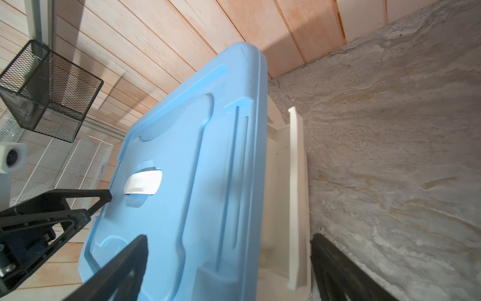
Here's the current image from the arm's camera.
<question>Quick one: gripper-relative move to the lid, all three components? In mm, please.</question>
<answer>Left by 24mm / up by 28mm / forward by 72mm</answer>
